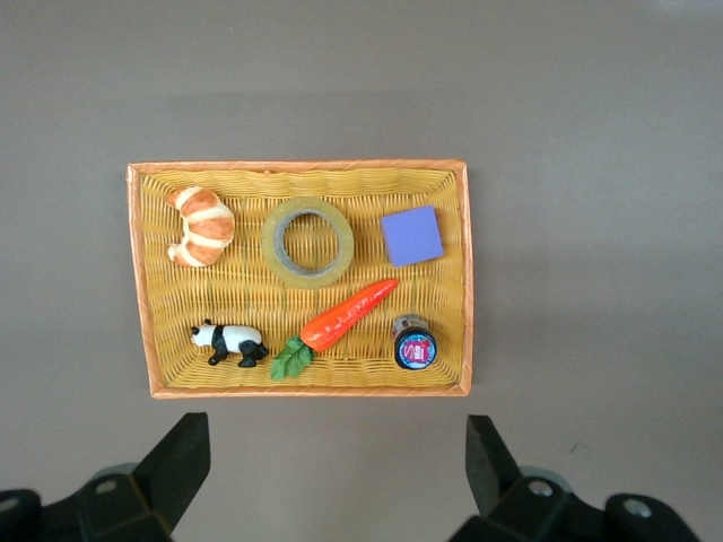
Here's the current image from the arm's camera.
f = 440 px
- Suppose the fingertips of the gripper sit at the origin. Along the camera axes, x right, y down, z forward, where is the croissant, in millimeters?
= -175, -125, 356
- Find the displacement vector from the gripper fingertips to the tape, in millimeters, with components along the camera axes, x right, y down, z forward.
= -61, -58, 381
